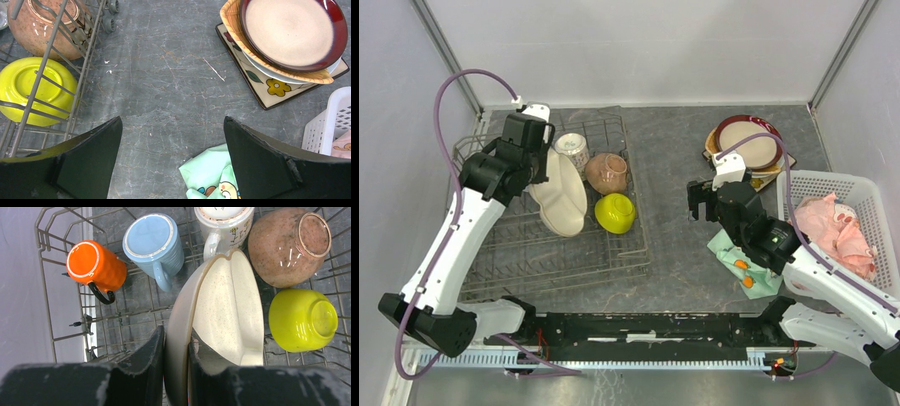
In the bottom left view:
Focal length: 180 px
Calculate the distance from the tan bowl at (x=285, y=247) to the light-blue mug at (x=154, y=243).
[1] 200 millimeters
[2] 331 millimeters
[3] 121 millimeters
[4] 548 millimeters

1

How far into the scene is the cream three-section plate at (x=225, y=310), counting from the camera?
[1] 364 millimeters
[2] 171 millimeters

2

Which one is closer up, the orange mug at (x=94, y=264) or the tan bowl at (x=285, y=247)?
[1] the orange mug
[2] the tan bowl

2

i need the depth for the lime-green bowl at (x=302, y=320)
[1] 455 millimeters
[2] 793 millimeters
[3] 1382 millimeters
[4] 261 millimeters

4

60 millimeters: is the orange mug at (x=94, y=264) wider than that?
[1] Yes
[2] No

1

How much distance separates the camera from the white patterned mug at (x=223, y=221)?
[1] 484 millimeters
[2] 243 millimeters

2

